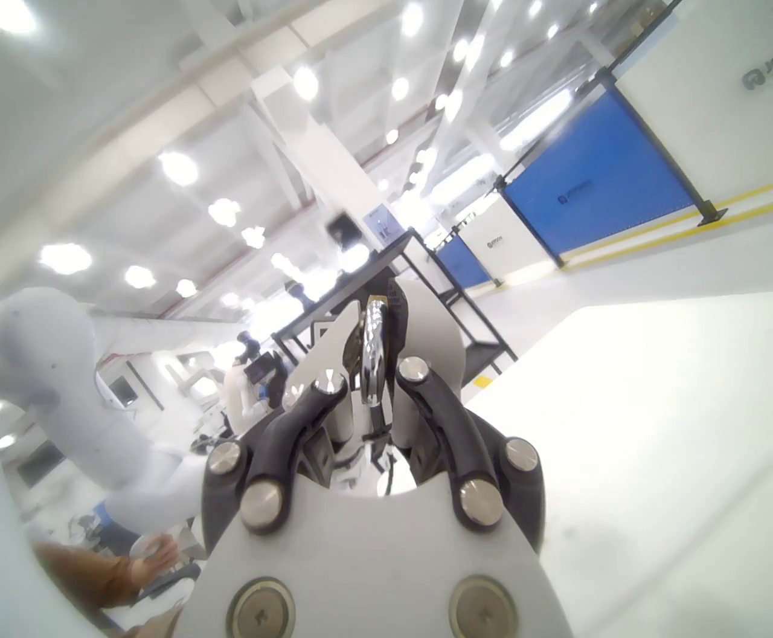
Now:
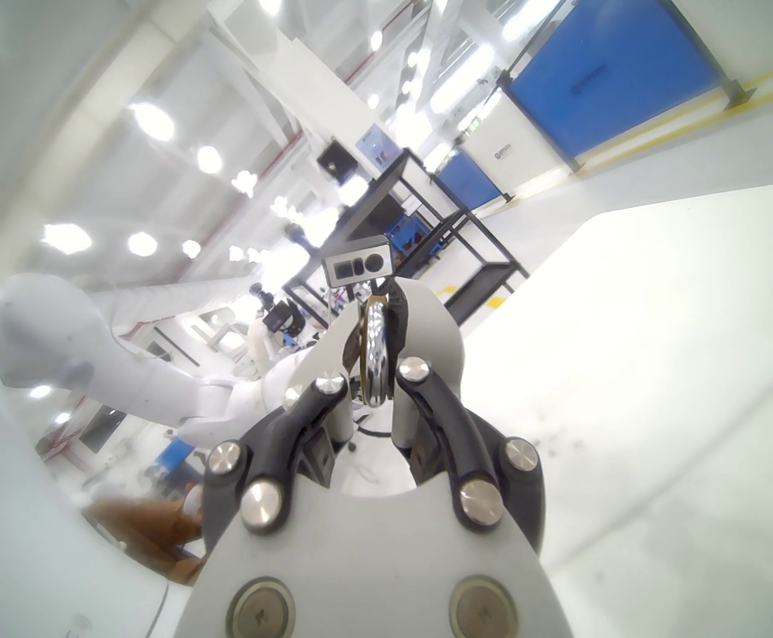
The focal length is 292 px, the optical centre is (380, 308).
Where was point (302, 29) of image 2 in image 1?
[330, 117]
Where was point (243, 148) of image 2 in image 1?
[257, 205]
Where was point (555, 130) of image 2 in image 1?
[542, 229]
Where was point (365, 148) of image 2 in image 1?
[370, 223]
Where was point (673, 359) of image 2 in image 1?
[661, 447]
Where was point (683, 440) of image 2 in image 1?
[674, 529]
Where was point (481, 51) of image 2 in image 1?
[481, 157]
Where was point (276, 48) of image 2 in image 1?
[305, 129]
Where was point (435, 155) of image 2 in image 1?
[433, 238]
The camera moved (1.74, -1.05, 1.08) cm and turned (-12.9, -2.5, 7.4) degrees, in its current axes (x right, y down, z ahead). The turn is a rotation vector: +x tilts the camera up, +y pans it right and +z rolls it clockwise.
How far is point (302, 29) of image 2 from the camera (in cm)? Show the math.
Same point in image 1: (330, 117)
Lens distortion: too large to triangulate
Depth ≈ 273.7 cm
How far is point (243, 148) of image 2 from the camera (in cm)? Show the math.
Same point in image 1: (257, 205)
Lens distortion: small
With the camera's turn undone = (257, 205) rotated by (12.9, 2.5, -7.4) degrees = (242, 145)
Parallax in y = 145 - 148 = -3 px, too small to triangulate
Depth ≈ 361.1 cm
